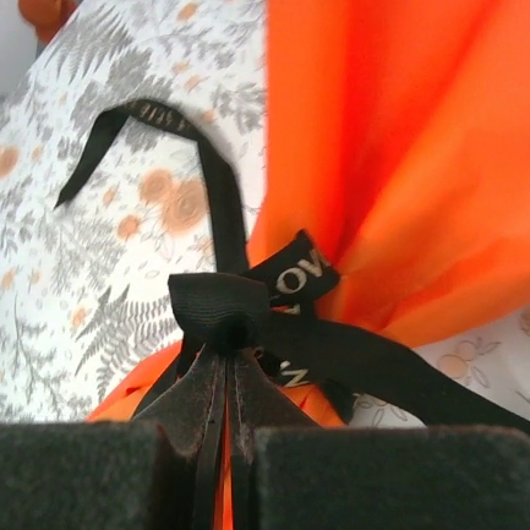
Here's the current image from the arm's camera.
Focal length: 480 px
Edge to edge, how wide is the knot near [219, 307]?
about 24 mm
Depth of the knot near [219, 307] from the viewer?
about 120 mm
